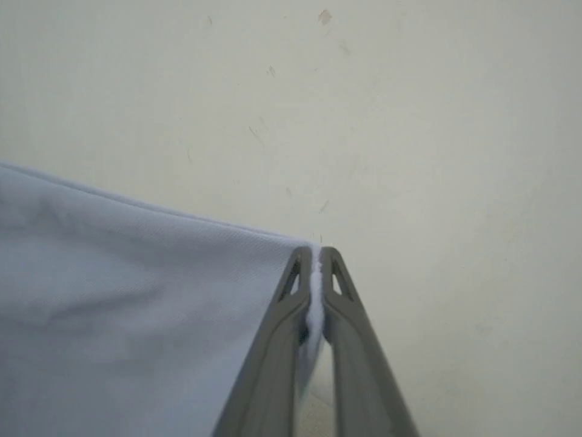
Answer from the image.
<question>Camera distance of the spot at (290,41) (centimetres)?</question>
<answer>39.1 centimetres</answer>
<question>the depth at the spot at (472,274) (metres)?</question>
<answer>0.385 metres</answer>
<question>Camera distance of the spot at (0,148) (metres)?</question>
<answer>0.855 metres</answer>
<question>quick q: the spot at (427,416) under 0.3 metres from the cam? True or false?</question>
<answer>False</answer>
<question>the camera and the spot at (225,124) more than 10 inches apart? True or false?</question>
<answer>True</answer>
